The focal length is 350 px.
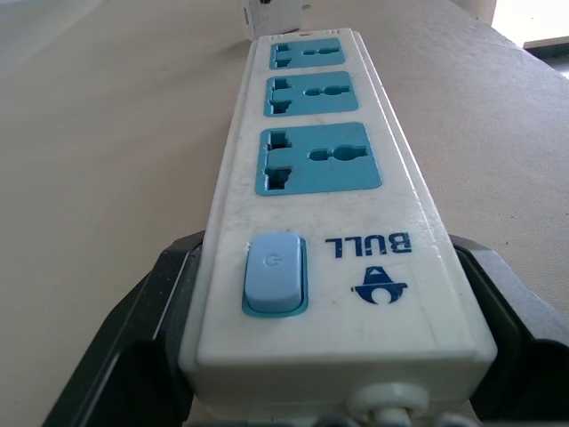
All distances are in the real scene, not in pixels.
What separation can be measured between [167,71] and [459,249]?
0.237m

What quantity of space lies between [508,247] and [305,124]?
78mm

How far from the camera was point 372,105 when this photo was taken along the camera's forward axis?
0.116m

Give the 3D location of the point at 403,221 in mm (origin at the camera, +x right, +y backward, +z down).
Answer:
(26, -76, 1)

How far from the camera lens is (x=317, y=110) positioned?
118mm

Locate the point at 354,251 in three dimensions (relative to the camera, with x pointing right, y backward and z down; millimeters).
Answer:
(14, -72, 7)

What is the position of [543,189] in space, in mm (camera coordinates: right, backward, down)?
(98, -131, -10)

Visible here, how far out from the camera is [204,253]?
0.078 metres

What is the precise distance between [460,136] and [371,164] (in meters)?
0.092

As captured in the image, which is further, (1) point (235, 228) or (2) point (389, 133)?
(2) point (389, 133)

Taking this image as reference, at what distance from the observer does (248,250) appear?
7.5 cm

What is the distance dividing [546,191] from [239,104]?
0.120m

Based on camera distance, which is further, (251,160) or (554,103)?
(554,103)

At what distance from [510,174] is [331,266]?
0.109m

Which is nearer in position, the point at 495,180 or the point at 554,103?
the point at 495,180

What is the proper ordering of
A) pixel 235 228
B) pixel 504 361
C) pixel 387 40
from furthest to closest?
pixel 387 40, pixel 235 228, pixel 504 361

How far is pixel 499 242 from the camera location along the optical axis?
0.379 feet

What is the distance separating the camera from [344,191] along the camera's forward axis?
0.086 m

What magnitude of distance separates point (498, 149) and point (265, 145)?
10.8 centimetres

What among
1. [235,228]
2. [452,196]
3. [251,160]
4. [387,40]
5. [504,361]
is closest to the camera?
[504,361]

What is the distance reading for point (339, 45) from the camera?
0.523 feet

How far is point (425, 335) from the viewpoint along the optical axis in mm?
59

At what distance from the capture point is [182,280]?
70 mm
